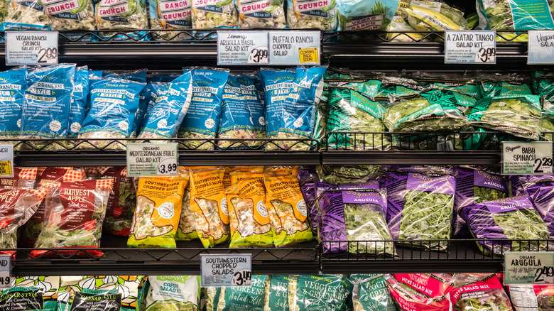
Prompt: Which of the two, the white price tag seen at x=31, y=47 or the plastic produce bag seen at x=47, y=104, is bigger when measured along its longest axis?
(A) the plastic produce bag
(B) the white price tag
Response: (A)

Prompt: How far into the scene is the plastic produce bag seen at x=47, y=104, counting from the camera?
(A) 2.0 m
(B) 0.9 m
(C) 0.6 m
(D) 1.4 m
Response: (D)

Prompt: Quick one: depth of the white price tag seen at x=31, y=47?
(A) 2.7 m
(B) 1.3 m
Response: (B)

